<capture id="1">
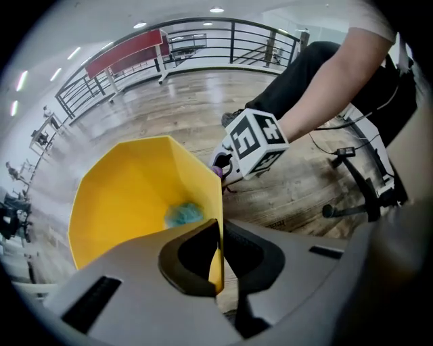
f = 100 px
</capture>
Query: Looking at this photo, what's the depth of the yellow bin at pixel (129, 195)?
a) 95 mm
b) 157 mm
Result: b) 157 mm
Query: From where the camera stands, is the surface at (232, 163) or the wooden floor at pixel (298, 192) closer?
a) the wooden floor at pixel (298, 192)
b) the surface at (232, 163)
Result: b) the surface at (232, 163)
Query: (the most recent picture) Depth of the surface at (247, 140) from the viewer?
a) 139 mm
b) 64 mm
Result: a) 139 mm
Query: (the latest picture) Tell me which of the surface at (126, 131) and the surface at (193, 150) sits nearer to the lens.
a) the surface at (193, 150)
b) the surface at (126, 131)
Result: a) the surface at (193, 150)
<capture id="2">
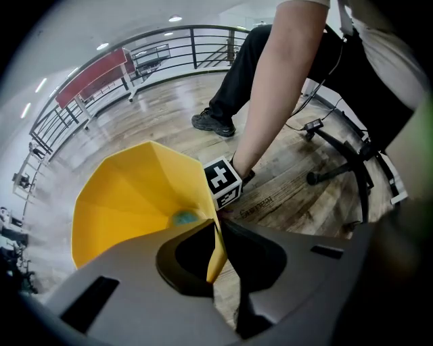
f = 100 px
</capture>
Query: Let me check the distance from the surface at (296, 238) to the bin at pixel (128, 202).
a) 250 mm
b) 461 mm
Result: a) 250 mm
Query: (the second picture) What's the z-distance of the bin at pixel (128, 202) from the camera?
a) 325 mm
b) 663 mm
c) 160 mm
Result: c) 160 mm
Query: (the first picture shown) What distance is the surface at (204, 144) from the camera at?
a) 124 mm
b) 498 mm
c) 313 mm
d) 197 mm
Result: b) 498 mm
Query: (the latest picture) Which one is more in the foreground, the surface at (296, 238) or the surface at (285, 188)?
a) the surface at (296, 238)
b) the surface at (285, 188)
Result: a) the surface at (296, 238)
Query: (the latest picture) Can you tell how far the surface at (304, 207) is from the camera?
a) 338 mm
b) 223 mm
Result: a) 338 mm
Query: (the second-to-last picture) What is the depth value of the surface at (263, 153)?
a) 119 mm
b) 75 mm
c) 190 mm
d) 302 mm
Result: a) 119 mm
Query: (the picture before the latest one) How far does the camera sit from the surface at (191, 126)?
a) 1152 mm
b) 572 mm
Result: b) 572 mm
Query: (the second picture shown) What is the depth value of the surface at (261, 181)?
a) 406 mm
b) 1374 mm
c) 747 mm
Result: a) 406 mm
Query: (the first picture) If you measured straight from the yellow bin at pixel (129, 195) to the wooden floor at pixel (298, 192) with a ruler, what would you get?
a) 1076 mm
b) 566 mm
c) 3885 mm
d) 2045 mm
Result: b) 566 mm
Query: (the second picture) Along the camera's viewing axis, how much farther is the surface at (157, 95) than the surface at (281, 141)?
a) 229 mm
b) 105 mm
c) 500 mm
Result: c) 500 mm
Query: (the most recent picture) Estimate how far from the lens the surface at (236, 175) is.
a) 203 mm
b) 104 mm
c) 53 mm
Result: a) 203 mm
